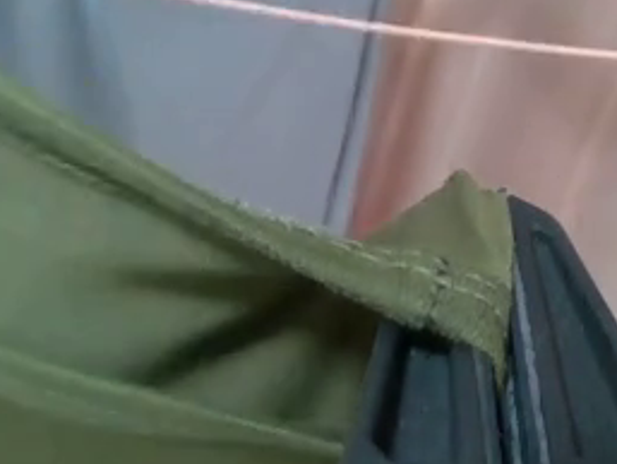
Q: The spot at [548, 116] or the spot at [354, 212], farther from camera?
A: The spot at [354, 212]
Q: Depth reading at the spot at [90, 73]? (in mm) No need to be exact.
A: 510mm
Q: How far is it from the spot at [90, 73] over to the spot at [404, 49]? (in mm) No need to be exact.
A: 301mm
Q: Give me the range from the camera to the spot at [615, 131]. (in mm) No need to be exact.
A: 639mm
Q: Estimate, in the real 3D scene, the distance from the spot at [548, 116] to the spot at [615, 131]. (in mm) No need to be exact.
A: 59mm
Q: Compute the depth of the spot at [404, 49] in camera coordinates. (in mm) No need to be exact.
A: 704mm
